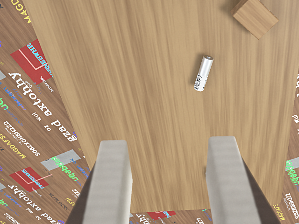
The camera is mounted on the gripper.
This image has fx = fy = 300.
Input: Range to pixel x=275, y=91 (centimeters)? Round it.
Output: About 42 cm.
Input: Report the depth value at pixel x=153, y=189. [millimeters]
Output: About 568 mm.
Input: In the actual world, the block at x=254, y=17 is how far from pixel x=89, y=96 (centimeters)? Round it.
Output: About 26 cm.
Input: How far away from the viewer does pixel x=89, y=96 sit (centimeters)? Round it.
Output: About 46 cm.
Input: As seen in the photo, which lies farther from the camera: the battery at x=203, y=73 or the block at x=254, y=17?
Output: The battery.
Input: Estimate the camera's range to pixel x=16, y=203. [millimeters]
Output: About 625 mm.
